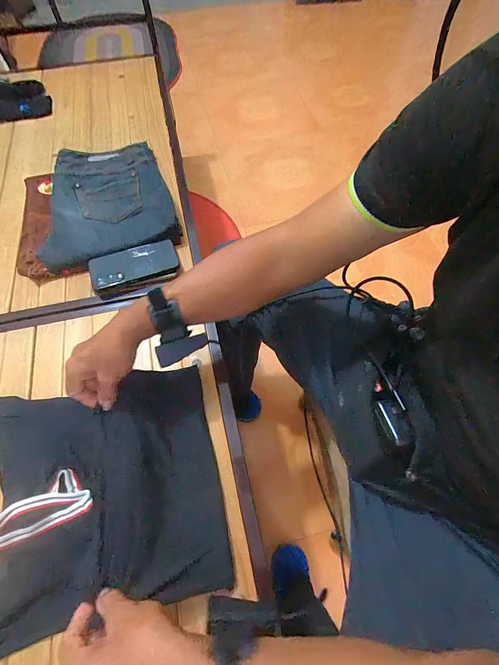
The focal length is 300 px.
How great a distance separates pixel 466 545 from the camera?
359 millimetres

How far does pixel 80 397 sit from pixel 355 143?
1588mm

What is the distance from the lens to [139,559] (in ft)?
1.191

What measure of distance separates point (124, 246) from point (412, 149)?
1.672 ft

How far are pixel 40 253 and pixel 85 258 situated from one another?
2.98 inches

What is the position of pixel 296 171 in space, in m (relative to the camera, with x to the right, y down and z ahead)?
(0.204, -0.700, 1.319)

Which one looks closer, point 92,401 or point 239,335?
point 92,401

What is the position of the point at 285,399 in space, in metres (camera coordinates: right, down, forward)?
(0.101, 0.185, 0.843)

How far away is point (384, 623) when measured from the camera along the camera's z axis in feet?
1.210

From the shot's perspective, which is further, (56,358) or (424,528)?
(56,358)

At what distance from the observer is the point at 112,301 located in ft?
1.864

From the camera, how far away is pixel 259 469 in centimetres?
77.5

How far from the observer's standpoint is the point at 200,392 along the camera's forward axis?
48.1 centimetres

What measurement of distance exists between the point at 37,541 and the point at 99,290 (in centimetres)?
38.9

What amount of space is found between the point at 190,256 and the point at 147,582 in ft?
1.759

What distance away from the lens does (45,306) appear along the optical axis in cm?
56.5

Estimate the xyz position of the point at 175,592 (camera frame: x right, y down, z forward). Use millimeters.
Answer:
(-85, 298, 349)

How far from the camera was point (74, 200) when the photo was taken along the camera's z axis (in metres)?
0.641

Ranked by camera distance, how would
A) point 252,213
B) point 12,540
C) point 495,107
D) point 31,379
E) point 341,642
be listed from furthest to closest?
point 252,213, point 31,379, point 12,540, point 341,642, point 495,107

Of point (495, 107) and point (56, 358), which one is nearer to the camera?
point (495, 107)

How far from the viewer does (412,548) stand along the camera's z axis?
1.251 feet

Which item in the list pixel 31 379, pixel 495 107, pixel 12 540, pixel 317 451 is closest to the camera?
pixel 495 107

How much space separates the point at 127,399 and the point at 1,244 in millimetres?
503
